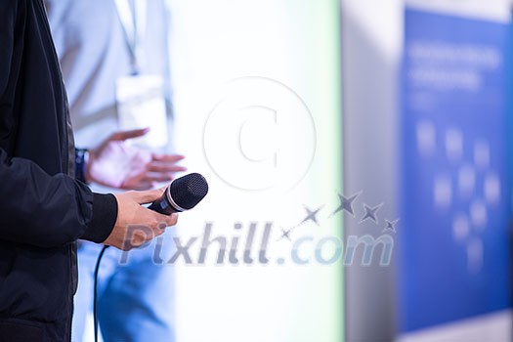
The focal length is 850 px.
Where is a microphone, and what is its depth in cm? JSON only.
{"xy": [182, 194], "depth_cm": 130.3}
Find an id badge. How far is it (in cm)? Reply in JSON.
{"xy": [143, 108], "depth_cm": 148.7}
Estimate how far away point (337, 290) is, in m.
1.686
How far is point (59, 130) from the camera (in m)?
1.259
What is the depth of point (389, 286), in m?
1.760
